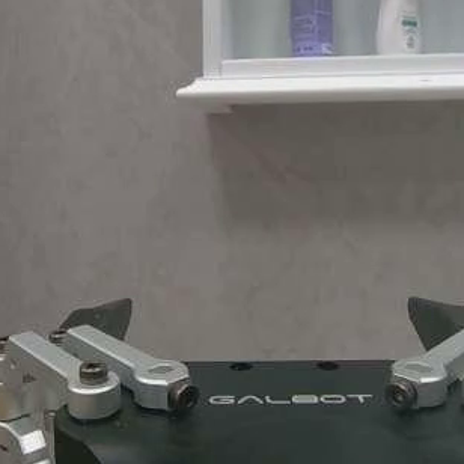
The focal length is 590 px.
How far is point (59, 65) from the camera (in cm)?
69.9
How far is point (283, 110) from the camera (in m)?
0.66
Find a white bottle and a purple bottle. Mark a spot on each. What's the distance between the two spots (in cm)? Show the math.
White bottle: pixel (399, 29), depth ~ 57.9 cm
Purple bottle: pixel (314, 21), depth ~ 58.6 cm
Offset in the image plane ~ 8.4 cm
Depth offset = 58.6 - 57.9 = 0.7 cm
Total distance = sqrt(offset in the image plane**2 + depth offset**2) = sqrt(8.4**2 + 0.7**2) = 8.4 cm
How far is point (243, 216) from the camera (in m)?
0.67
